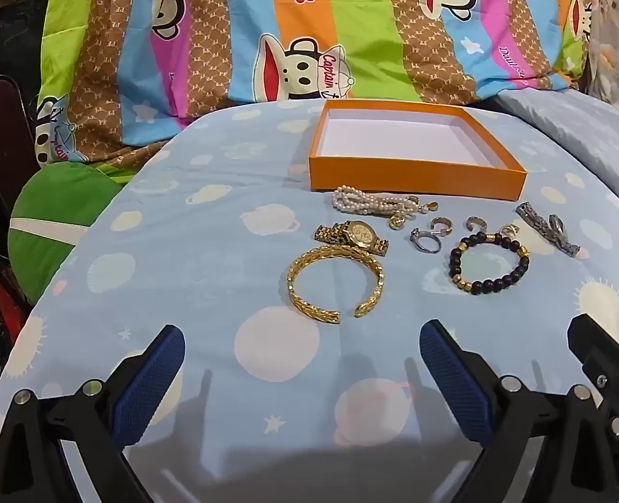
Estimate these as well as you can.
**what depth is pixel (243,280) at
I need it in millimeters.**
around 189 mm

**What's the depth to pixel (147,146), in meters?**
around 0.545 m

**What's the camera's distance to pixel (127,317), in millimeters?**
around 168 mm

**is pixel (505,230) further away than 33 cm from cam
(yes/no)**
no

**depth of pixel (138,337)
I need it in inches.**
around 6.2 in

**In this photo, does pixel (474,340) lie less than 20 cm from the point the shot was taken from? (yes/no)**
yes

